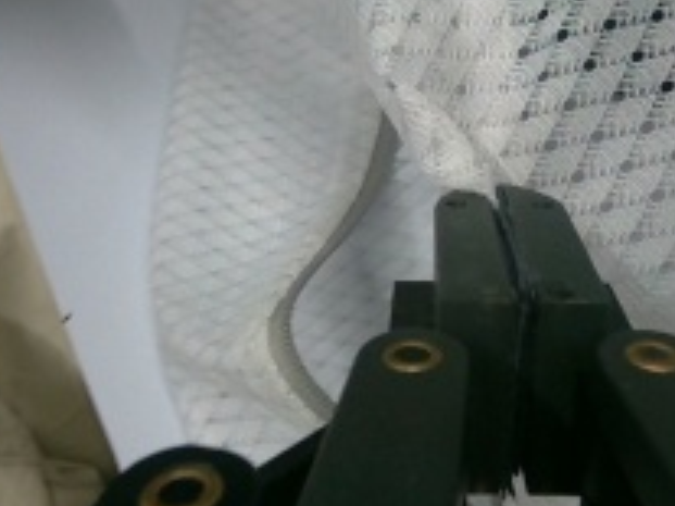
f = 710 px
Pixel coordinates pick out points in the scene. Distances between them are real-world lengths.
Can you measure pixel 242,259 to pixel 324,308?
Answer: 2.7 cm
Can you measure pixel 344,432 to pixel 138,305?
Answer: 15.1 cm
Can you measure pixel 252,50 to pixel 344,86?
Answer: 3.4 cm
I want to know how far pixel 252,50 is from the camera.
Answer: 21.8 cm
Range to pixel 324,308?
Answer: 18.7 cm
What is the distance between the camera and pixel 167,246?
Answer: 20.5 cm
